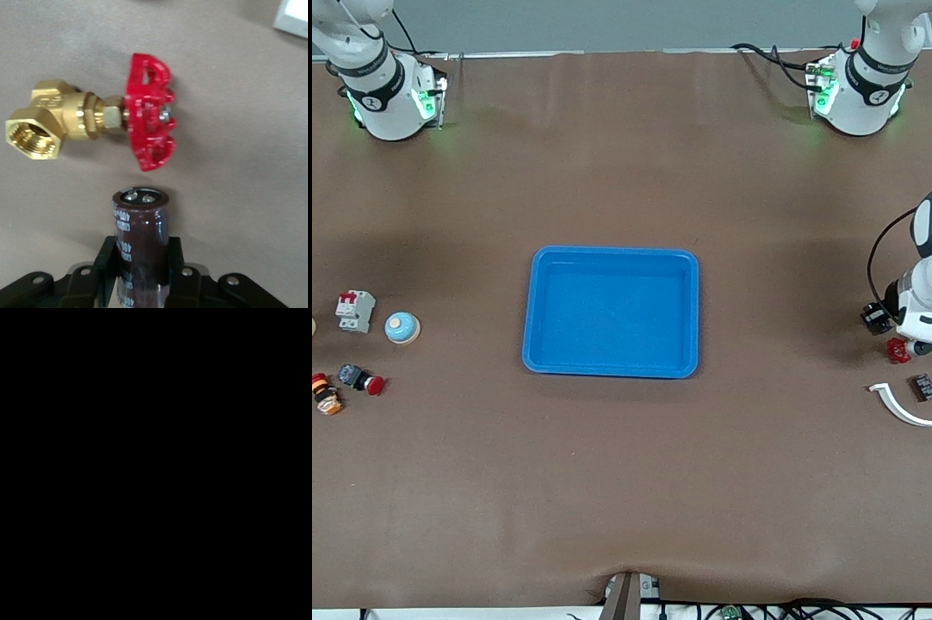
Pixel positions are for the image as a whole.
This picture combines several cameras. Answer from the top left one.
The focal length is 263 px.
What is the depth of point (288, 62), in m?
0.134
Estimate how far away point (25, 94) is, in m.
0.146
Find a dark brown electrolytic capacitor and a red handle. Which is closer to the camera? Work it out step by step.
Dark brown electrolytic capacitor: at (138, 220), depth ≈ 12.8 cm
Red handle: at (138, 113), depth ≈ 9.8 cm
Comparison: 9.8 < 12.8
Closer to the camera: red handle
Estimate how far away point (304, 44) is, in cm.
13.1
